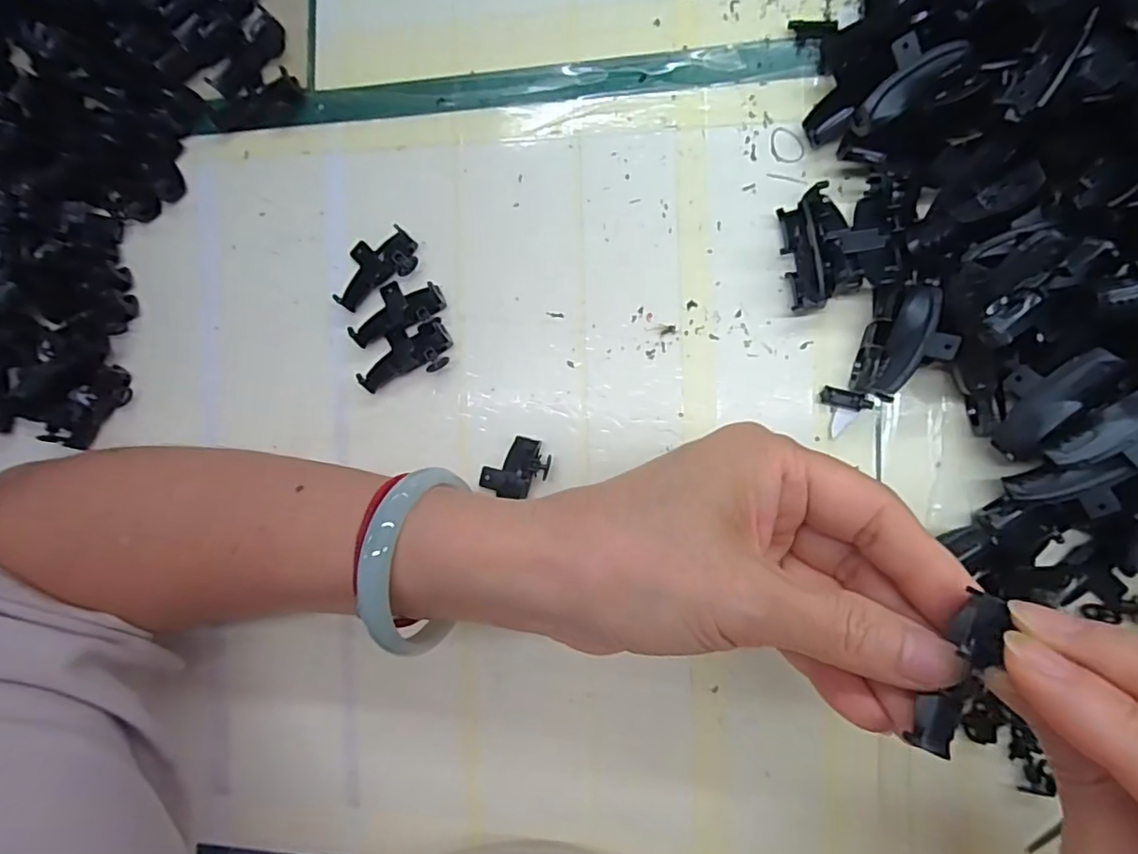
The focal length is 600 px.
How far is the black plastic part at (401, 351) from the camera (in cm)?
25.2
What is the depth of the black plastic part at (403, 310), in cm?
25.4
